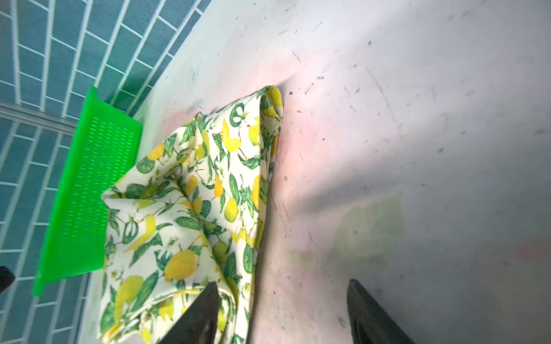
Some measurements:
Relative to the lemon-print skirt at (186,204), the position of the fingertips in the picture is lower.
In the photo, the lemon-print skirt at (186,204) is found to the left of the gripper.
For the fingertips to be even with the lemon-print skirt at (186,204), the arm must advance 9.1 cm.
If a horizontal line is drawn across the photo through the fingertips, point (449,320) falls below it.
